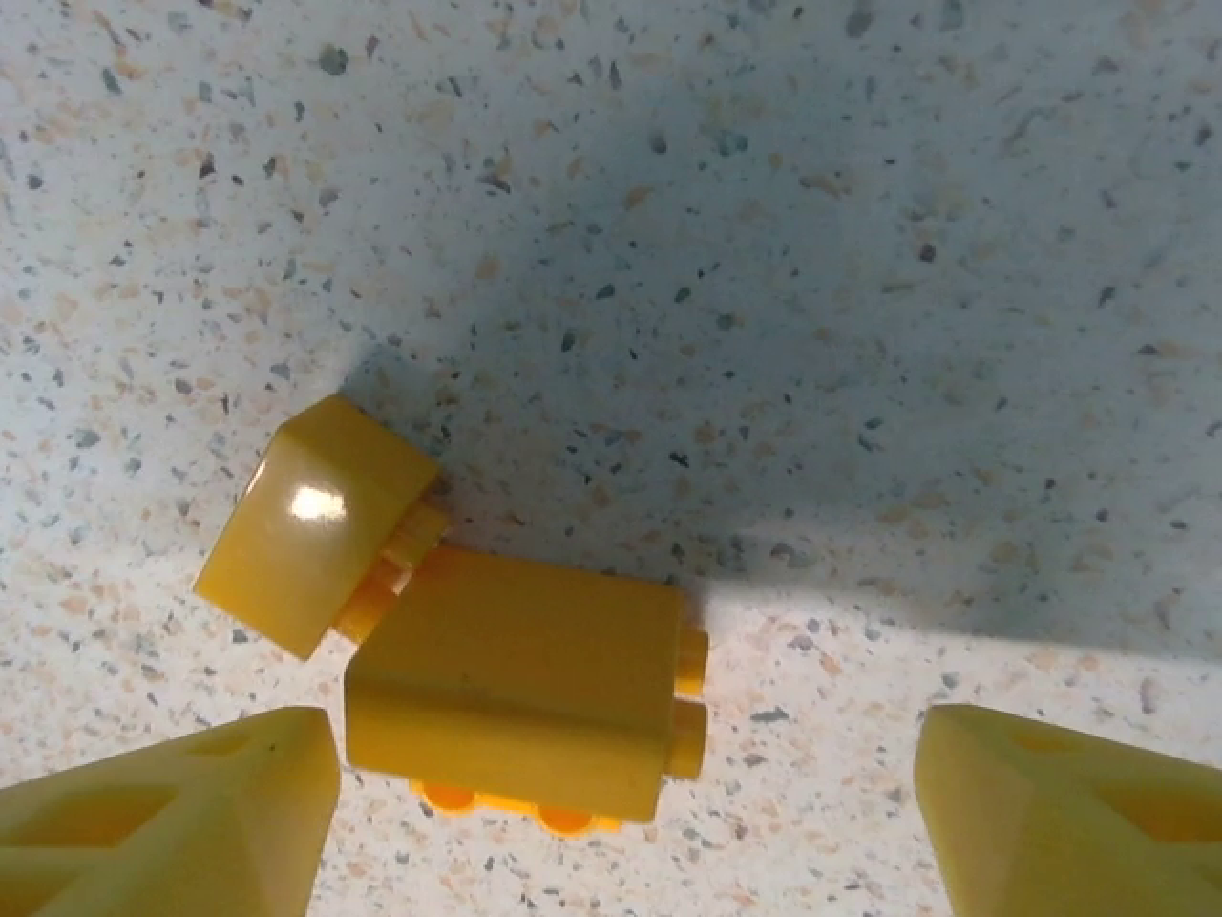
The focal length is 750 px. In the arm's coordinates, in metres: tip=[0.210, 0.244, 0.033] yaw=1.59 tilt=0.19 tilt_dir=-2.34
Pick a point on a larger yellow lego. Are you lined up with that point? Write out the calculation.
Larger yellow lego: pixel (520, 700)
Spot straight below the gripper: (624, 743)
Offset right in the picture ≈ -0.012 m
Offset up in the picture ≈ 0.009 m
Picture right, in the arm's axes = (cos(yaw), sin(yaw)) = (cos(1.59), sin(1.59)) = (-0.019, 1.000)
Picture up, in the arm's axes = (-sin(yaw), cos(yaw)) = (-1.000, -0.019)
Move = offset right × picture right + offset up × picture up = -0.012 × (-0.019, 1.000) + 0.009 × (-1.000, -0.019) = (-0.009, -0.012) m
New position = tip + move = (0.210, 0.244) + (-0.009, -0.012) = (0.201, 0.232) m
Distance to move = √((-0.009)² + (-0.012)²) = 0.015 m
Lined up (within 0.02 m)? 0.015 < 0.02, so yes
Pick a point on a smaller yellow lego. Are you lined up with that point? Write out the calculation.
Smaller yellow lego: pixel (304, 528)
Spot straight below the gripper: (624, 743)
Offset right in the picture ≈ -0.044 m
Offset up in the picture ≈ 0.024 m
Picture right, in the arm's axes = (cos(yaw), sin(yaw)) = (cos(1.59), sin(1.59)) = (-0.019, 1.000)
Picture up, in the arm's axes = (-sin(yaw), cos(yaw)) = (-1.000, -0.019)
Move = offset right × picture right + offset up × picture up = -0.044 × (-0.019, 1.000) + 0.024 × (-1.000, -0.019) = (-0.023, -0.044) m
New position = tip + move = (0.210, 0.244) + (-0.023, -0.044) = (0.187, 0.200) m
Distance to move = √((-0.023)² + (-0.044)²) = 0.050 m
Lined up (within 0.02 m)? 0.050 ≥ 0.02, so no
